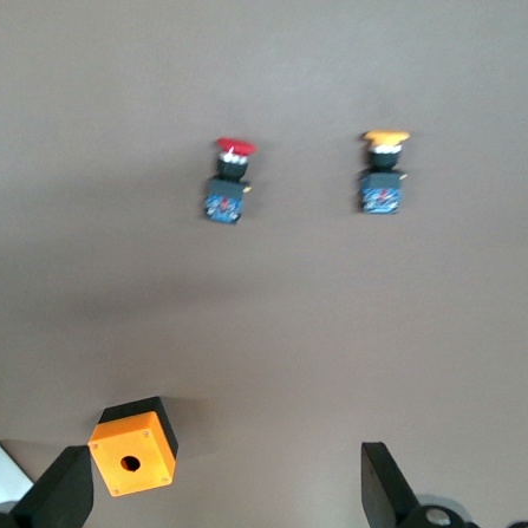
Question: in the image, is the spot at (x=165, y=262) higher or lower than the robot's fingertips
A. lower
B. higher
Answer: B. higher

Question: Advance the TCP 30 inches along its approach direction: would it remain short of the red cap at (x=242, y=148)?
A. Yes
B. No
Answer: B. No

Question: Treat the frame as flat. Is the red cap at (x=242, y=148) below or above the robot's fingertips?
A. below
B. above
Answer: B. above

